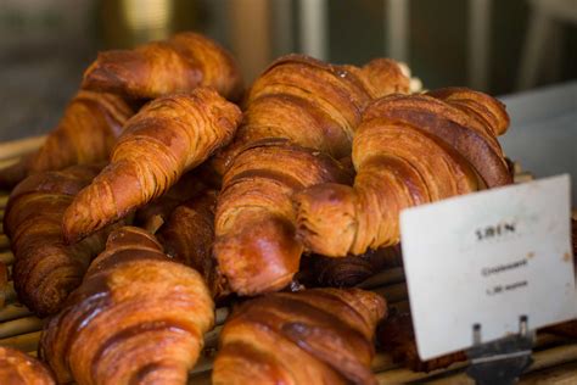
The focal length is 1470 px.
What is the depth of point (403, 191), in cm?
78.3
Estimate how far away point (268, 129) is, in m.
0.907
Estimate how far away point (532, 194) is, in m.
0.758
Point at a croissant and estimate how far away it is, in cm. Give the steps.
Location: (404, 167)
Endpoints: (300, 238), (499, 104)
Apparent size = √((499 - 300)² + (238 - 104)²) = 240 px
Actual size ≈ 13.0 cm
Depth = focal length · actual size / apparent size = 1470 · 13.0 / 240 = 79.6 cm
